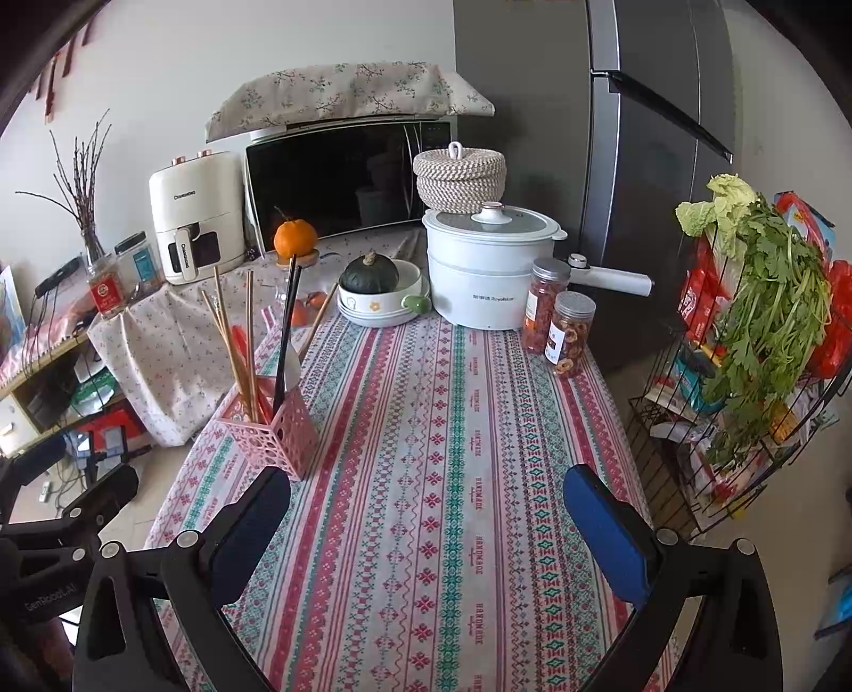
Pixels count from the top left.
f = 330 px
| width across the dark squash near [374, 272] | 0.10 m. |
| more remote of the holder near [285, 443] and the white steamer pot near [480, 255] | The white steamer pot. |
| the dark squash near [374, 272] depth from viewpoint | 0.53 m. |
